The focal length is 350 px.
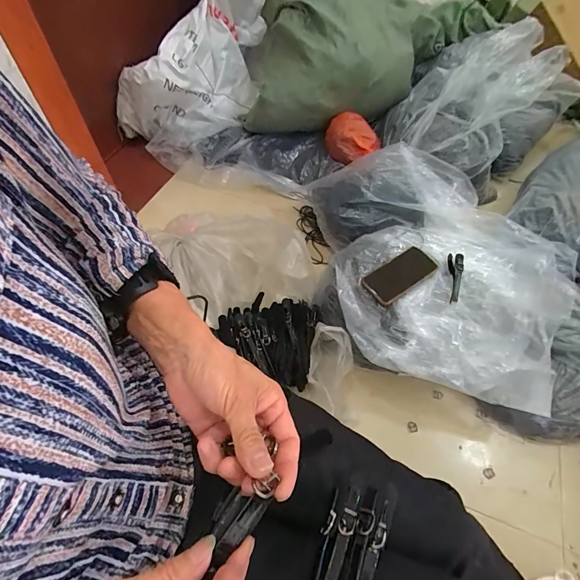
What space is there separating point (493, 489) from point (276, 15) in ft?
4.171

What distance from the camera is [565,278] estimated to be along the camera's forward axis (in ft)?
2.788

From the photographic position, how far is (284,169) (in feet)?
3.603

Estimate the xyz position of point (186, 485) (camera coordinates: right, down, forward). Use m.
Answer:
(-0.091, 0.171, 0.307)

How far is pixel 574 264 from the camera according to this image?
0.867 metres

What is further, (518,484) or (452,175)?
(452,175)

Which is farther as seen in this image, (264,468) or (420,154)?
(420,154)

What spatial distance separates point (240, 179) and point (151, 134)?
0.366m

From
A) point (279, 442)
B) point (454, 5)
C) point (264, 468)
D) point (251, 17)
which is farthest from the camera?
point (454, 5)

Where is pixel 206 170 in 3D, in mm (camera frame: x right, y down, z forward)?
(-267, -384, 1126)

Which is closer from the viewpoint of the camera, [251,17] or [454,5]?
[251,17]

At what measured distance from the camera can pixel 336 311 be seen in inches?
29.99

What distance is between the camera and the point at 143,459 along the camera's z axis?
277 mm

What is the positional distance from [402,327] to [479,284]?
9.21 inches

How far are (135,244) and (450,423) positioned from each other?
2.420 feet

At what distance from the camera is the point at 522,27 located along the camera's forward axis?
1.169 m

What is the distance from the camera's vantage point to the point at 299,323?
753 mm

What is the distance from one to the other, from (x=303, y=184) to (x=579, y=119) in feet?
4.651

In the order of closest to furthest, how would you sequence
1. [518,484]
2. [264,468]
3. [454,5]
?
[264,468] → [518,484] → [454,5]

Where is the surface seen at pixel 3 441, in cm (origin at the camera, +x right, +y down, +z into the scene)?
(-12.3, 6.5, 15.1)

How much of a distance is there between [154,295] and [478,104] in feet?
3.990

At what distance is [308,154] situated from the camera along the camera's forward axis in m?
1.089

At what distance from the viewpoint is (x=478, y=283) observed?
30.29 inches
